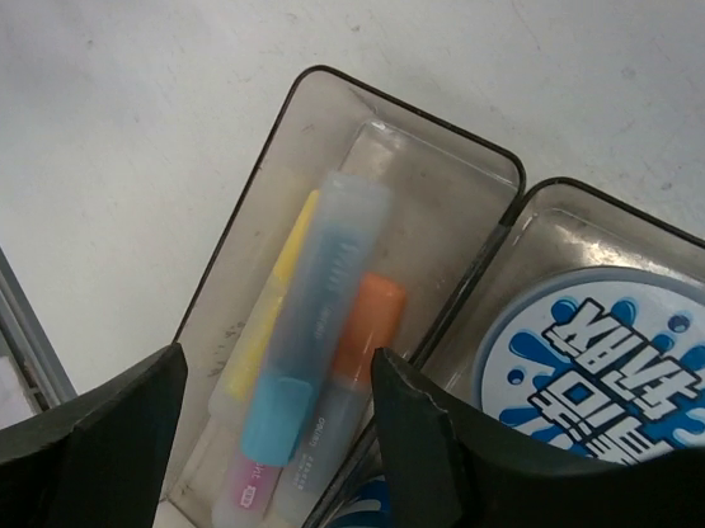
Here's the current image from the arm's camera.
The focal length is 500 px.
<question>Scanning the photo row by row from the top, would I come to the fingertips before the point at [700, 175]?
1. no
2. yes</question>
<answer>1.</answer>
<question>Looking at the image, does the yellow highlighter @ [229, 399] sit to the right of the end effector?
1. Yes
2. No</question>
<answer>2.</answer>
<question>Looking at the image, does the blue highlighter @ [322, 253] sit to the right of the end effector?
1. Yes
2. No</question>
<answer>1.</answer>
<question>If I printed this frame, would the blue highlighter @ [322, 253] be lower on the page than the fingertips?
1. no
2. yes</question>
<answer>1.</answer>
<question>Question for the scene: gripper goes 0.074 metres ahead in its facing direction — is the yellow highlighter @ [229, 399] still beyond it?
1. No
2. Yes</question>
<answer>1.</answer>
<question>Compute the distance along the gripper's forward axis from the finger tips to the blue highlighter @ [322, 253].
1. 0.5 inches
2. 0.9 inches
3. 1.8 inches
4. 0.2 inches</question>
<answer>3.</answer>
